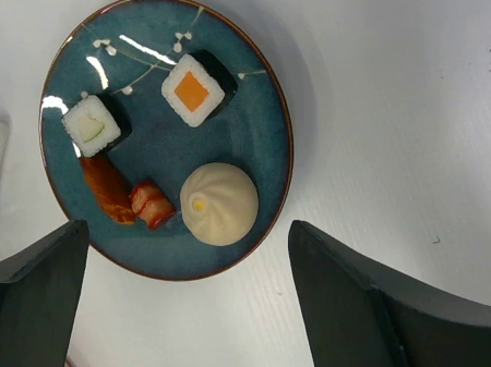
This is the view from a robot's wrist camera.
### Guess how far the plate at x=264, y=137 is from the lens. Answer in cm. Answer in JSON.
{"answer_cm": 29.2}

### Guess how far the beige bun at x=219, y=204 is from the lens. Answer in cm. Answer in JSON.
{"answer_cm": 28.4}

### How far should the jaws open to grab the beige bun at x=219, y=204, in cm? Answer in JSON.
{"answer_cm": 5.5}

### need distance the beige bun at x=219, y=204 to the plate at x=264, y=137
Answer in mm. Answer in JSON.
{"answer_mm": 55}

